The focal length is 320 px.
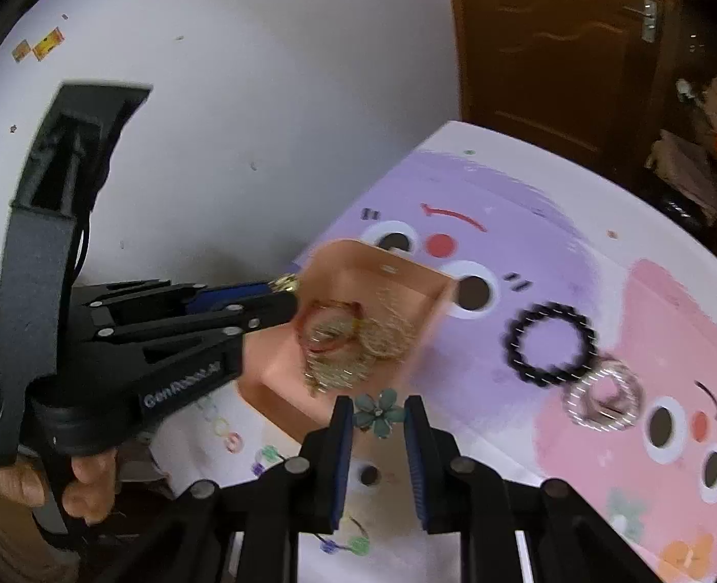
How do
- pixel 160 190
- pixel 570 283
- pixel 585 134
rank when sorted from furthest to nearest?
pixel 585 134 > pixel 160 190 > pixel 570 283

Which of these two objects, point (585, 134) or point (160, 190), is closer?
point (160, 190)

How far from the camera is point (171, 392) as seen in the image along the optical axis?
77 mm

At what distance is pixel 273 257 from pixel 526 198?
76.0 cm

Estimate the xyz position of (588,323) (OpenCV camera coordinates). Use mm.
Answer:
(220, 25, 240)

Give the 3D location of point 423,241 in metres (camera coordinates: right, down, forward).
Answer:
(0.070, -0.055, 0.332)

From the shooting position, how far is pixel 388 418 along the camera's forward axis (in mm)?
113

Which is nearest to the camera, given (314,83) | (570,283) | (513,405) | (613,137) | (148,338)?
(148,338)

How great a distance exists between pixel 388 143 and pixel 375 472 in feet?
3.64

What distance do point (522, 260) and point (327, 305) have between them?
0.21 metres

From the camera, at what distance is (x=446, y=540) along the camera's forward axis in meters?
0.18

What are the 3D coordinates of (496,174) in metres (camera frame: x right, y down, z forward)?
(0.178, -0.159, 0.367)

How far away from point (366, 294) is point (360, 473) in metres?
0.17

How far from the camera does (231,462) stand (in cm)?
24.9

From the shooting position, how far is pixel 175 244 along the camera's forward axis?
2.147 ft

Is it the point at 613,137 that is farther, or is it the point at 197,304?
the point at 613,137

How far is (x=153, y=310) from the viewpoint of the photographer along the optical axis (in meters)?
0.14

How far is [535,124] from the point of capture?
1123 millimetres

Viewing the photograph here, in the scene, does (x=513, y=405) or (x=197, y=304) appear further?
(x=513, y=405)

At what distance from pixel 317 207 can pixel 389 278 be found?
2.414ft

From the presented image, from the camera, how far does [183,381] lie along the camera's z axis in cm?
8.1

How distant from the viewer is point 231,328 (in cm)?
11.5

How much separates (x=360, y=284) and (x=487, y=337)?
0.13 meters
